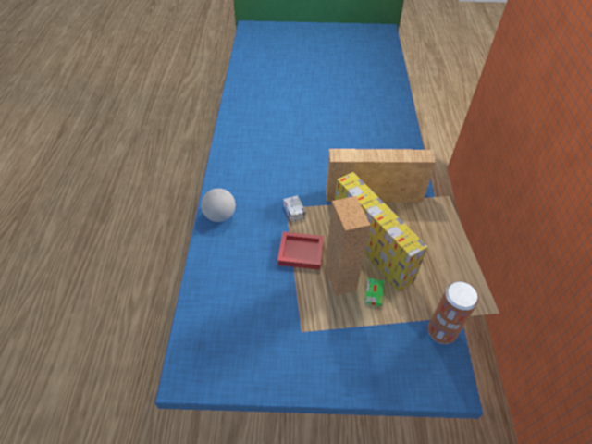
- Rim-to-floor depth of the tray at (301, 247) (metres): 0.010
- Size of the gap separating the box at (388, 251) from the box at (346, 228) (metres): 0.048
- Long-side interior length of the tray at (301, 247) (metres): 0.069
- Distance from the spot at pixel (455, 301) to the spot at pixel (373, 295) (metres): 0.181
